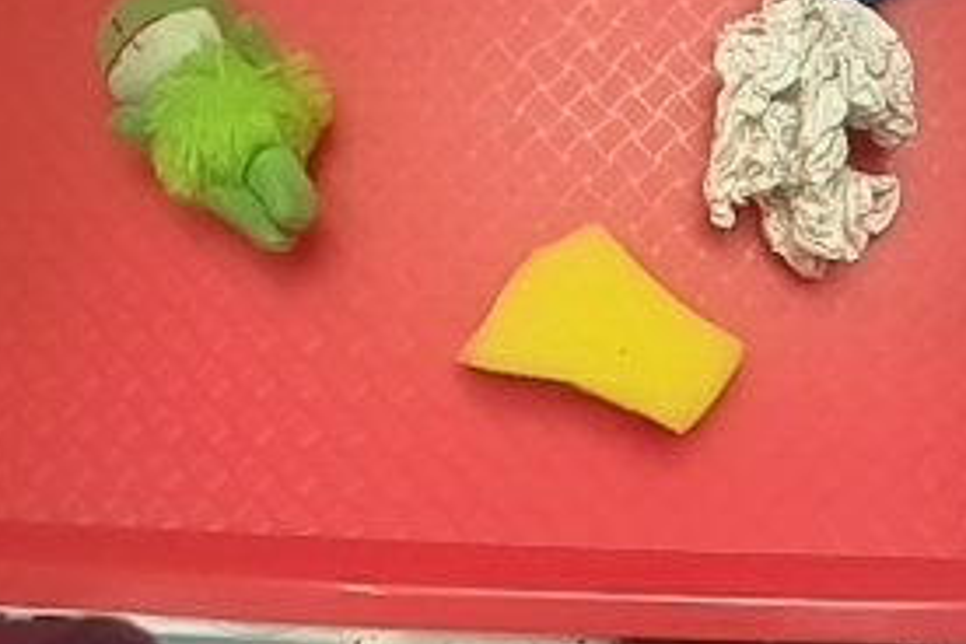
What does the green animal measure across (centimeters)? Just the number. 4.2
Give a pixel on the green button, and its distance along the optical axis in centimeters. Not in this picture.
